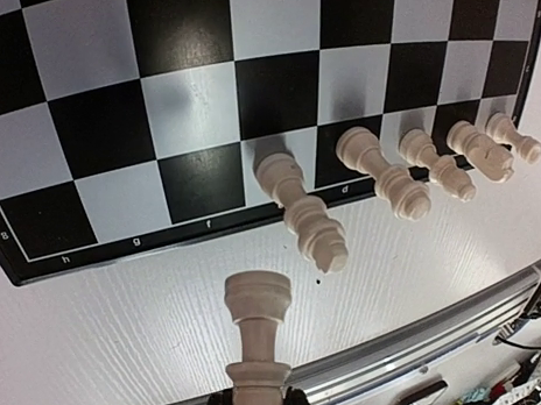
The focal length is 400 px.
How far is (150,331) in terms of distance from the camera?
0.219m

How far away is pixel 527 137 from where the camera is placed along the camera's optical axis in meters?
0.173

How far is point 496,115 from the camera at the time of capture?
0.188 meters

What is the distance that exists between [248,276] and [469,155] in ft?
0.437

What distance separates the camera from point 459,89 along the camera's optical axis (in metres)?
0.169

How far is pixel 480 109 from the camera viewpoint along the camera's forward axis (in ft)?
0.601

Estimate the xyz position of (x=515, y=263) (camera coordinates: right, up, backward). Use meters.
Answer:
(0.264, -0.065, -0.369)

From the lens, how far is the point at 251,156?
15.2cm

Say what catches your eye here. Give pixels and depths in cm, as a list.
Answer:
- white rook (257, 324): 9.1 cm

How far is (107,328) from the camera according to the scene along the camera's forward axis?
0.676 ft

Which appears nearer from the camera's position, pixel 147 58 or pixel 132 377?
pixel 147 58

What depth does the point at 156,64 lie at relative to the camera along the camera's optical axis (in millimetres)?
118

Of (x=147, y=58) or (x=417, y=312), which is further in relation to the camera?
(x=417, y=312)

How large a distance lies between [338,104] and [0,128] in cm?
12.4

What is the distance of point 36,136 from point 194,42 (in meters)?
0.061

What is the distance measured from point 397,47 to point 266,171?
0.238 feet

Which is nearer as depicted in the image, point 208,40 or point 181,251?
point 208,40

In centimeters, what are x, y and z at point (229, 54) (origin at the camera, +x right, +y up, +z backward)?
(-1.3, 4.9, -12.4)
